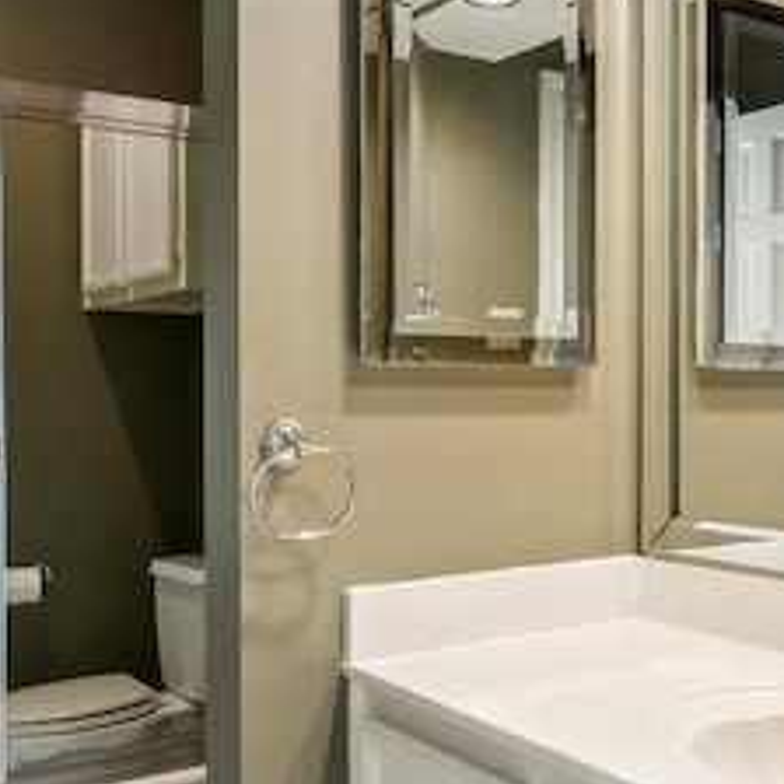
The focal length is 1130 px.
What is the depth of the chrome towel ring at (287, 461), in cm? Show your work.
Endpoints: (290, 417), (290, 543)
True span: about 17.5 cm
Span in pixels = 543 - 417 = 126 px
Distance from the camera = focal length * true span / span in pixels = 1130 * 17.5 / 126 = 156.9 cm
